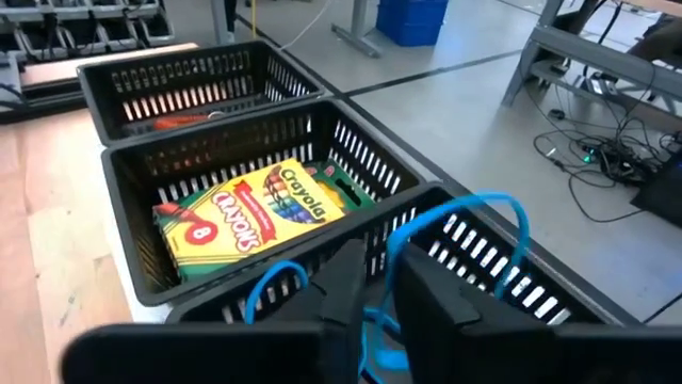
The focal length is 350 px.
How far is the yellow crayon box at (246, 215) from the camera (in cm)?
21.0
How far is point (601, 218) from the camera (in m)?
1.712
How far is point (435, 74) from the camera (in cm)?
273.2
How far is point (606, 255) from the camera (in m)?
1.542
